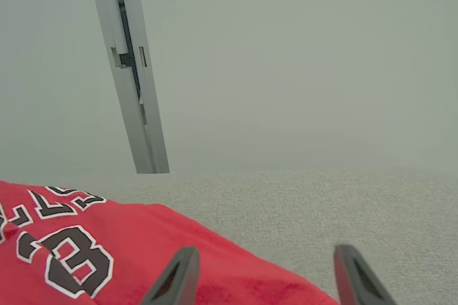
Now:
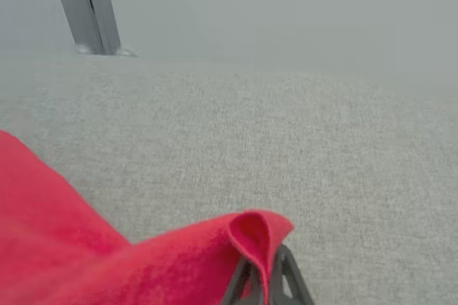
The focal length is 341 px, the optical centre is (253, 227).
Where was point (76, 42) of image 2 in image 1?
[138, 172]
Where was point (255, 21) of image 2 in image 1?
[262, 147]
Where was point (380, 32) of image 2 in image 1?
[349, 143]
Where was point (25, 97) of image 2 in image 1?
[150, 193]
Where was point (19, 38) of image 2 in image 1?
[97, 173]
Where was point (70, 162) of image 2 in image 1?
[187, 216]
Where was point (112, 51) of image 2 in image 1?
[163, 176]
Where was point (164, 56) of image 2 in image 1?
[200, 175]
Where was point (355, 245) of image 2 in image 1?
[339, 237]
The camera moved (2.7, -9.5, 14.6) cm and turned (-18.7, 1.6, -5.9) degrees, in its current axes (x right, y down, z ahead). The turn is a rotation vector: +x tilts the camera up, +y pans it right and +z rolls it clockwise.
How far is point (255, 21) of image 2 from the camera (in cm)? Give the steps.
Same point in image 1: (262, 147)
Lens distortion: small
Corrected for the turn = (262, 147) rotated by (18.7, -1.6, 5.9) degrees = (269, 16)
Parallax in x = 269 - 255 = 14 px
Pixels from centre = 269 - 253 = 16 px
Depth = (focal length · move right - pixels from centre · move ahead) / parallax = (341 · 2.7 - 16 · 14.6) / 14 = (920.7 - 233.6) / 14 = 687.1 / 14 = 49.1 cm
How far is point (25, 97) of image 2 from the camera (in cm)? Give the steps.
Same point in image 1: (150, 193)
Lens distortion: too large to triangulate
Depth ≈ 21.9 cm
